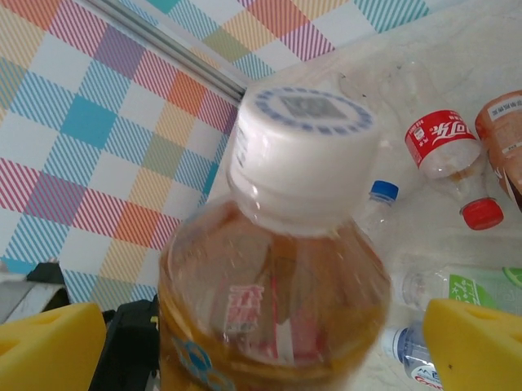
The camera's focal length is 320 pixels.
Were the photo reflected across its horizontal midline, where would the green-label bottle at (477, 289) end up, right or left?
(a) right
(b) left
(a)
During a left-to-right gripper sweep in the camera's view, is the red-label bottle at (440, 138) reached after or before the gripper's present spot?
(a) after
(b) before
(a)
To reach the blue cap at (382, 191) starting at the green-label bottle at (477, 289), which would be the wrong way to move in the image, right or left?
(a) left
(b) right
(b)
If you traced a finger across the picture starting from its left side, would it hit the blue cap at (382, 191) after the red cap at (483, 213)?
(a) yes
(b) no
(b)
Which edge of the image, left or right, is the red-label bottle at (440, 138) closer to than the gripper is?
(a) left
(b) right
(b)
